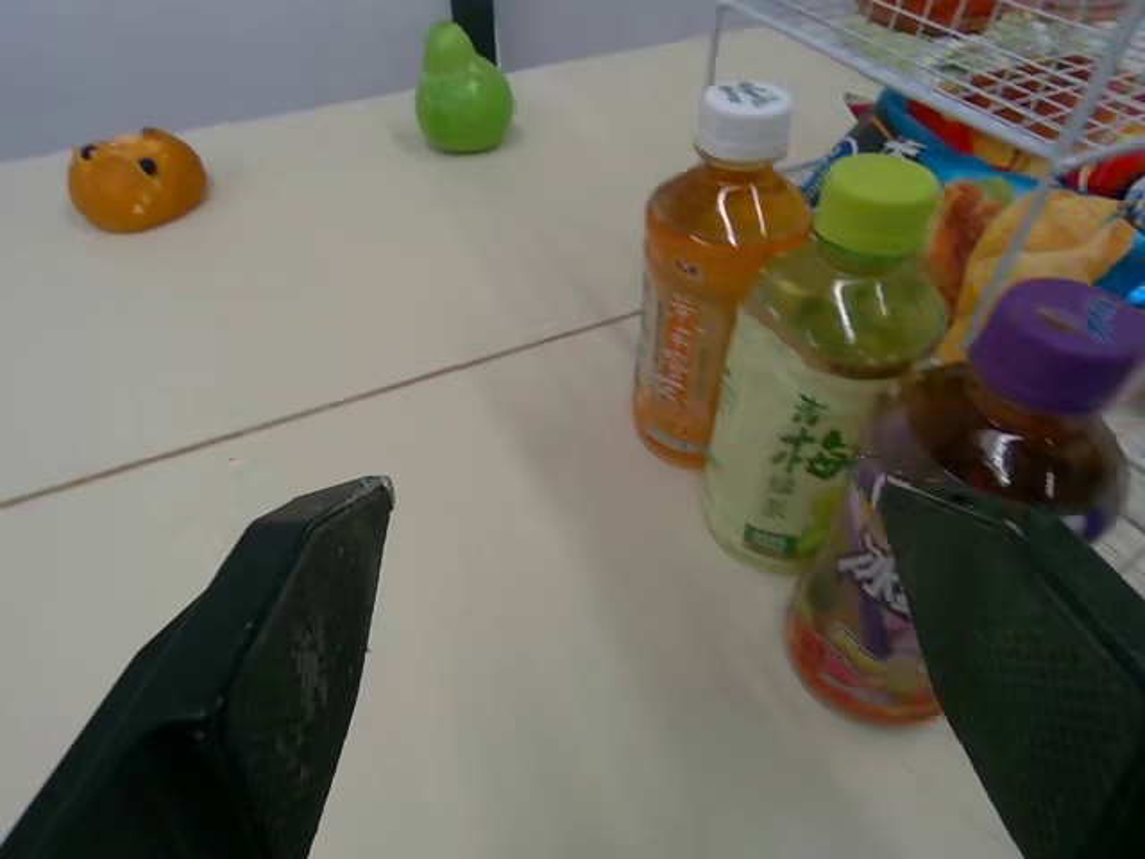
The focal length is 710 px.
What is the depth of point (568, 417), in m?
0.362
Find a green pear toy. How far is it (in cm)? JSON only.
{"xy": [462, 90], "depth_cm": 51.0}
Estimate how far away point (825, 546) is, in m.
0.236
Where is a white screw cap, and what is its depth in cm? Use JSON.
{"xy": [745, 115], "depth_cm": 22.3}
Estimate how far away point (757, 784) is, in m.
0.249
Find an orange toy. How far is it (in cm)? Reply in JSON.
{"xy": [133, 183], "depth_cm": 45.3}
